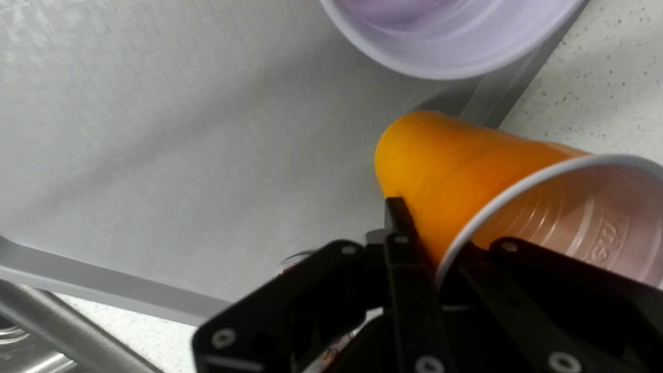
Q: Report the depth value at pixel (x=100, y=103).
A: 0.224 m
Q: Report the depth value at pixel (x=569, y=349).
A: 0.073 m
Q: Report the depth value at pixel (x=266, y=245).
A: 0.286 m
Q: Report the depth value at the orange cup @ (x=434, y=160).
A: 0.151 m
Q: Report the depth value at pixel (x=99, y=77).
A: 0.217 m
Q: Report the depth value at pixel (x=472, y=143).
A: 0.144 m
